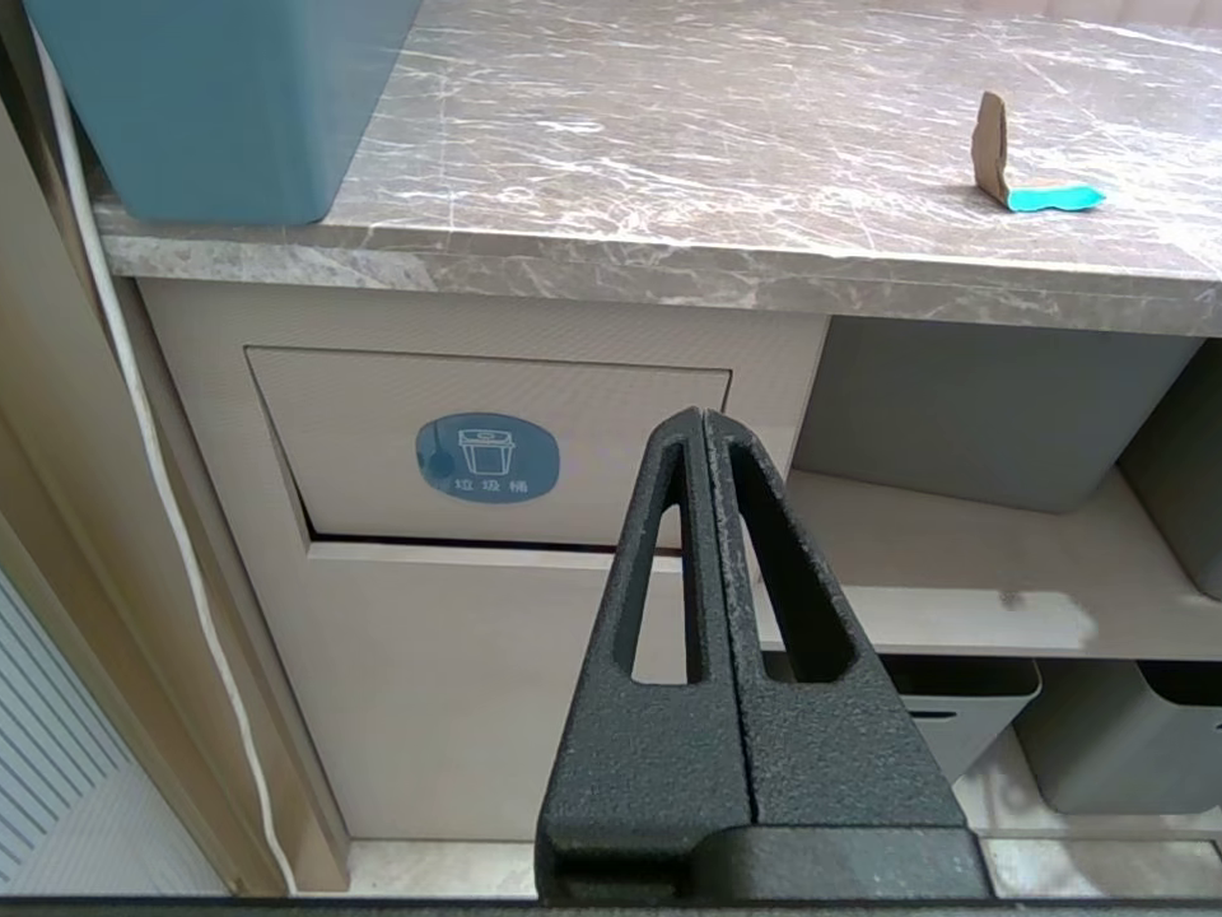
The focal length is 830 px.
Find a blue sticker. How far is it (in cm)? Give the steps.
Position in the image: (485, 456)
Edges: (418, 458), (559, 458)
Size in the image = 559 - 418 = 141 px
Actual size ≈ 10.2 cm
Depth = focal length × actual size / size in the image = 830 × 10.2 / 141 = 60.0 cm
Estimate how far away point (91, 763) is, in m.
0.623
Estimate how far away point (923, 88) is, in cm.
63.1
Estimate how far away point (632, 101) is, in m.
0.558
